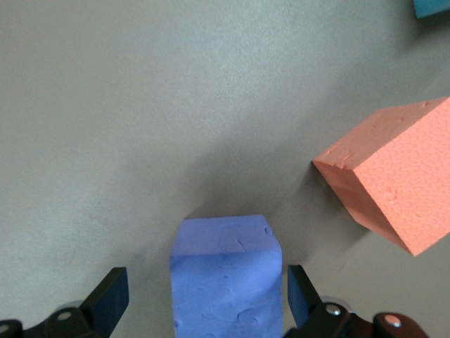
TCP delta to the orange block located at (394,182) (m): right 0.096, up 0.056, back 0.021
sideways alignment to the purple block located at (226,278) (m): right 0.011
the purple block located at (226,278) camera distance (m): 0.145
